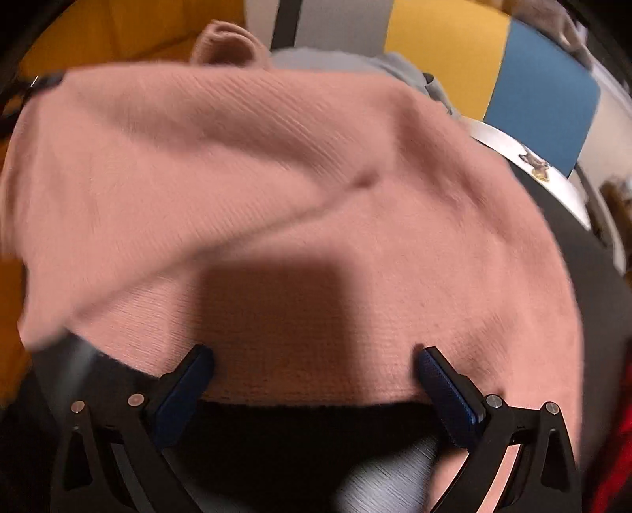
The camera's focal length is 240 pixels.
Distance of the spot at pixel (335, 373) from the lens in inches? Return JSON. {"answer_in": 4.5}
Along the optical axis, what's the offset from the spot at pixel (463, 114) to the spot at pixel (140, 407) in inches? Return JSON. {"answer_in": -18.7}
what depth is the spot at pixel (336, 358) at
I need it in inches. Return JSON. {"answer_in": 4.6}
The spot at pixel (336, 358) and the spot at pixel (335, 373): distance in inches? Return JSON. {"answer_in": 0.3}
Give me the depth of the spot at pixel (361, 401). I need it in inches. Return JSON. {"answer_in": 4.3}
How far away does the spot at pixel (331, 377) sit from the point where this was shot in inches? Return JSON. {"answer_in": 4.4}
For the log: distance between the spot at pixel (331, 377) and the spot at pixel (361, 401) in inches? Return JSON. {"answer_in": 0.8}
